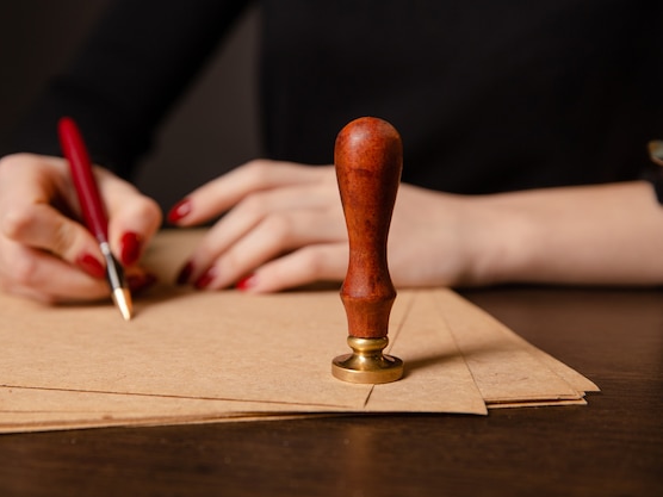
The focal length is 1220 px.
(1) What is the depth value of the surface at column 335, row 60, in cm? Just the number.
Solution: 83.9
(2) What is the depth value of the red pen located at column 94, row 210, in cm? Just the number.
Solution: 58.5
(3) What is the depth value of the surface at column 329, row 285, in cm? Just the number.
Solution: 61.8
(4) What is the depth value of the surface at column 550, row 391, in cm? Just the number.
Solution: 42.8
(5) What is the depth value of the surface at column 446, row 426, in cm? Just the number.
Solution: 40.7
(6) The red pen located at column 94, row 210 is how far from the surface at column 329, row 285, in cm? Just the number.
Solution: 12.4
